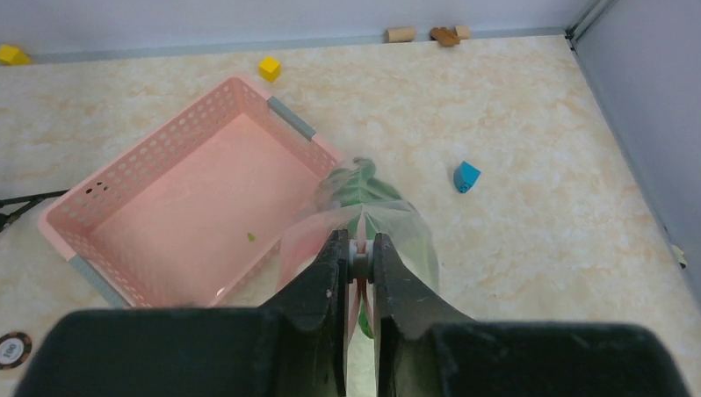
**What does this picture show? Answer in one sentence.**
A dark two-fingered gripper is holding a clear plastic bag with something green in it, beside a basket on a marbled surface.

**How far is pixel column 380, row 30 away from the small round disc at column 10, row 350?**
About 69.8 cm.

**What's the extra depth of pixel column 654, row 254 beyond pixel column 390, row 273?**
About 48.0 cm.

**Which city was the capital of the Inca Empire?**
Cusco

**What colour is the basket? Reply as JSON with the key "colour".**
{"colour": "pink"}

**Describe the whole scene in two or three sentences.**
A gripper reaches in from the bottom of the view and pinches a see-through bag next to a shallow basket with holes in its sides. Small blocks and a few other little items are scattered over a pale, marbled surface. Plain light walls run along the back and the right side.

